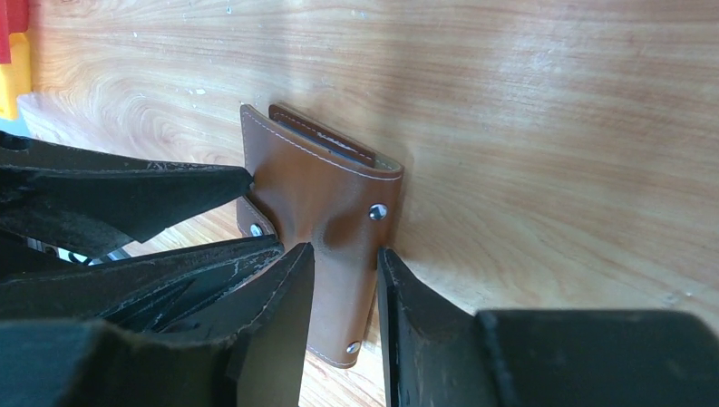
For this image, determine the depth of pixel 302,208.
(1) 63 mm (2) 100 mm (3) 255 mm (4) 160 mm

4

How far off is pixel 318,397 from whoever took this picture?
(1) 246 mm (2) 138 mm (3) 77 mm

1

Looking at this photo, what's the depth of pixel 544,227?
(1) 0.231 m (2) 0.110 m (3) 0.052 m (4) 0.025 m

2

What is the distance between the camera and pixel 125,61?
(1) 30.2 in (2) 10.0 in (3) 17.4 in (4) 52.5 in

2

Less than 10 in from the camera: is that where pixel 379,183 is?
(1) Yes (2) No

1

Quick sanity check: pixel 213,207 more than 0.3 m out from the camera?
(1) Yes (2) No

2

